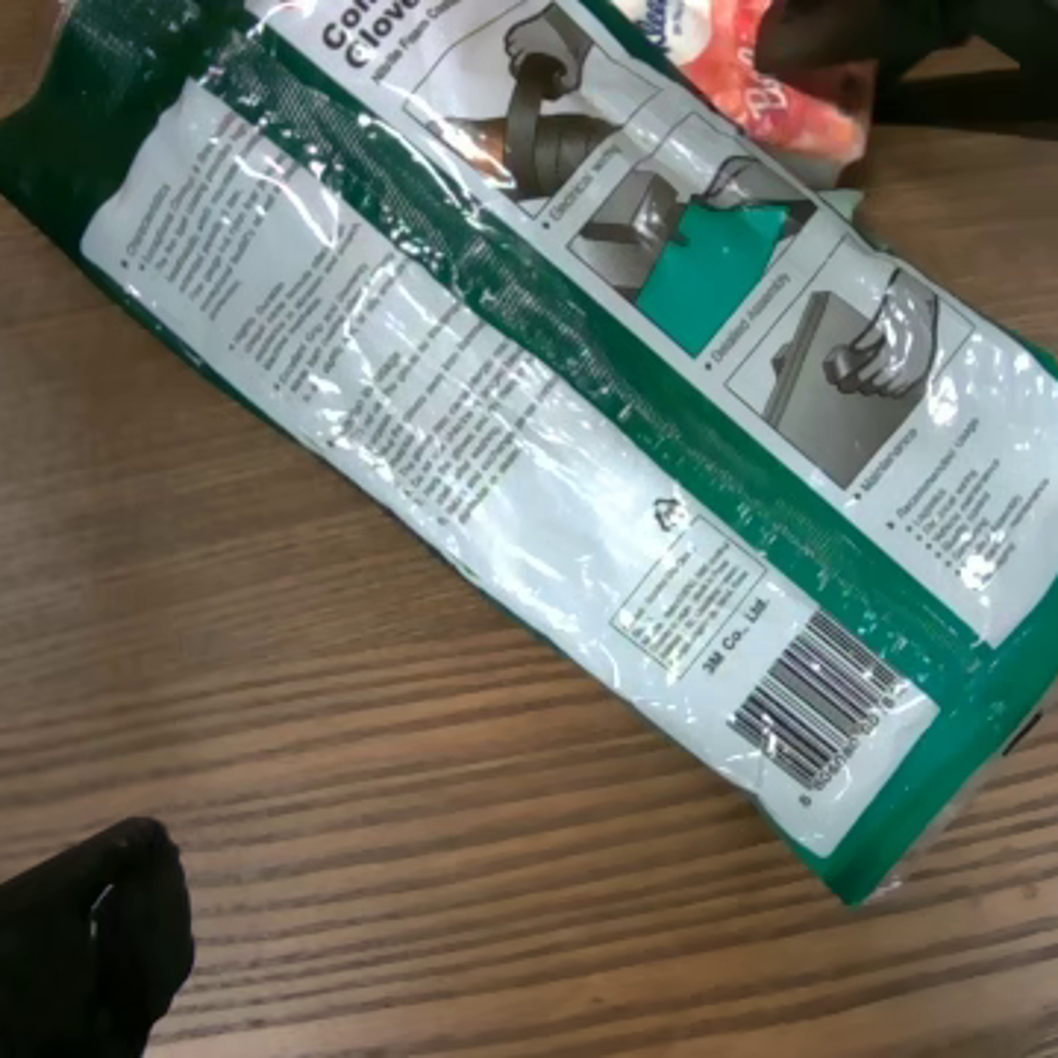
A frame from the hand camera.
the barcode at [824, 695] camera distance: 9 in.
